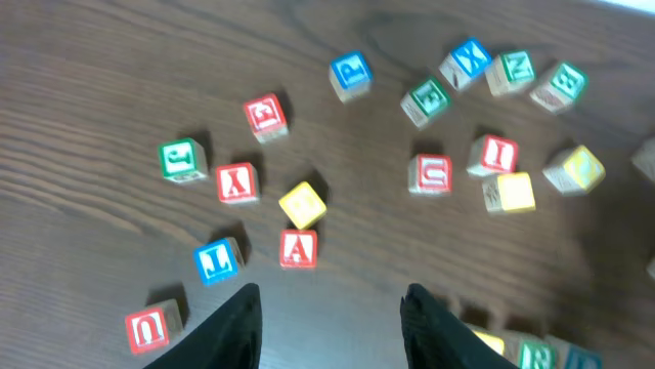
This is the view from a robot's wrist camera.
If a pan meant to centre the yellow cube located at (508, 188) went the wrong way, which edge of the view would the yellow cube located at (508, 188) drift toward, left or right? right
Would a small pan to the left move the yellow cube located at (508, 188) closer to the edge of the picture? yes
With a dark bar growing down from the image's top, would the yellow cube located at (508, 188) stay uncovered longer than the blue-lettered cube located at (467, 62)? yes
